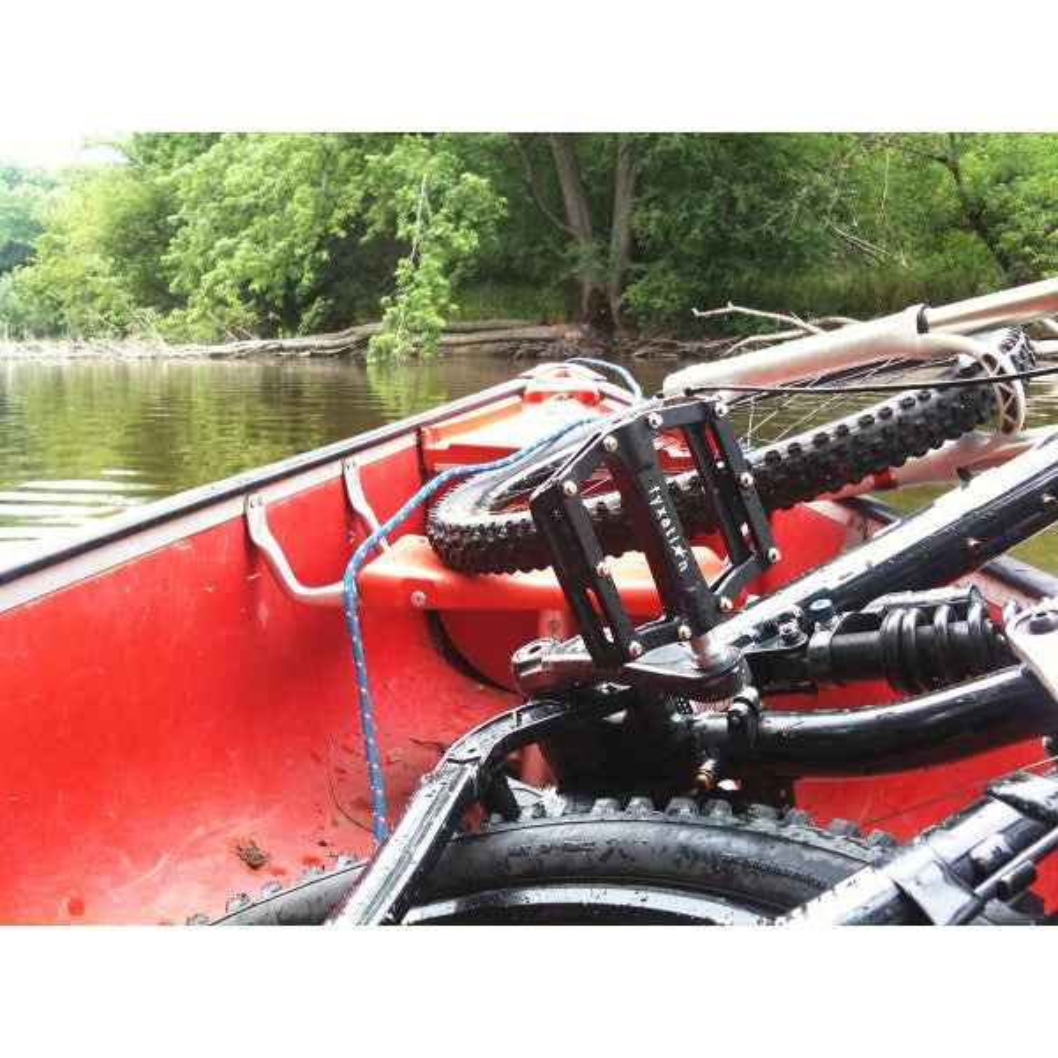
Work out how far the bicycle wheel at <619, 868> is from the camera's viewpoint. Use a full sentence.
The bicycle wheel at <619, 868> has a depth from the camera of 115.1 cm.
